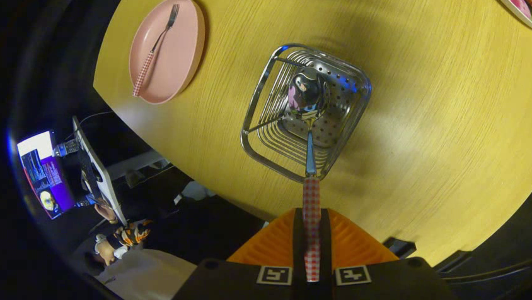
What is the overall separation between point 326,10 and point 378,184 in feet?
0.813

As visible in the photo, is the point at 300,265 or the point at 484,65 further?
the point at 484,65

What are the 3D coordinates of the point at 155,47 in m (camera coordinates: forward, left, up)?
(0.295, 0.219, 0.201)

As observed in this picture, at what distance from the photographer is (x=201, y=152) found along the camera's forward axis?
0.327m

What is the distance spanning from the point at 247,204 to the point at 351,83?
258 millimetres

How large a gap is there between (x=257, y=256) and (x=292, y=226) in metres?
0.036

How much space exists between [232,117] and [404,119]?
0.217 meters

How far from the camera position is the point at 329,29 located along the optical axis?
0.607 ft

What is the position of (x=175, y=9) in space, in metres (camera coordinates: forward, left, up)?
(0.249, 0.177, 0.259)

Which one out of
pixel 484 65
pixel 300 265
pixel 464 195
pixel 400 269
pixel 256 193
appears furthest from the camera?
pixel 256 193

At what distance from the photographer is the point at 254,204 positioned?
1.056 ft

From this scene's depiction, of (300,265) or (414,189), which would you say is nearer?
(300,265)

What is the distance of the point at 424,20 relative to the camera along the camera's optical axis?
0.436 ft

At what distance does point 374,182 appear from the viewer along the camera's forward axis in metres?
0.221

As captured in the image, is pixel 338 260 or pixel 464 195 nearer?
pixel 338 260

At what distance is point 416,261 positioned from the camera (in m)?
0.057

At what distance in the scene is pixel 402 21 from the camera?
14.6 centimetres

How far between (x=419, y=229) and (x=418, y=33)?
30.0cm

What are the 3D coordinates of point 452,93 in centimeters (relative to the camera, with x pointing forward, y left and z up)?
(14.8, -20.1, 6.9)

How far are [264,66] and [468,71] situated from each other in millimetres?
249

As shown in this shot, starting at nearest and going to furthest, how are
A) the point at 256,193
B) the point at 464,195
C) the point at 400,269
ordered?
the point at 400,269
the point at 464,195
the point at 256,193

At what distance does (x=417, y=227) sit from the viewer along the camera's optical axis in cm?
21.6

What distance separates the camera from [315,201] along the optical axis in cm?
12.9
